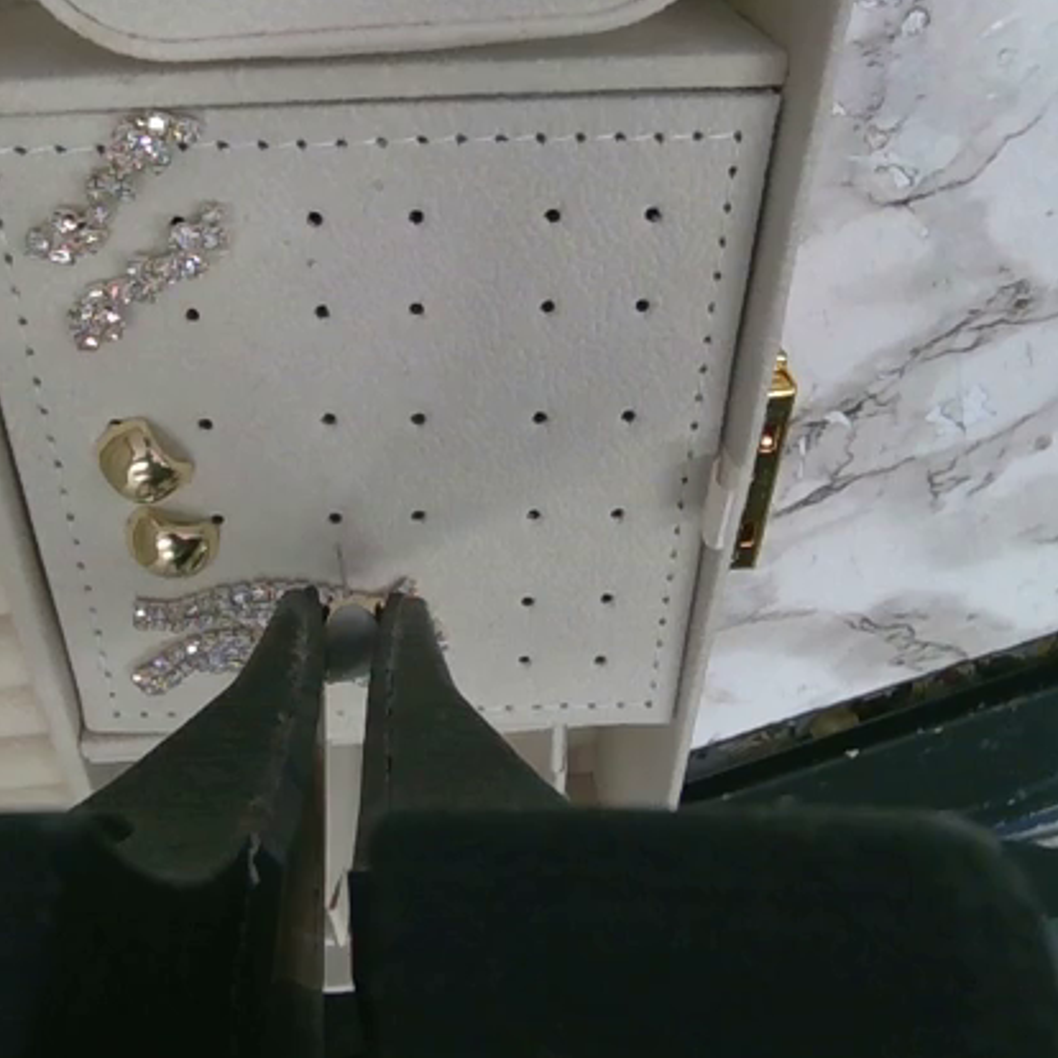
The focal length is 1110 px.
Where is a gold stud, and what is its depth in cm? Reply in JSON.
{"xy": [144, 468], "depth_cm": 14.8}
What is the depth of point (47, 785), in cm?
19.5
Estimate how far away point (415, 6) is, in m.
0.109
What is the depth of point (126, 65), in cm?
12.0
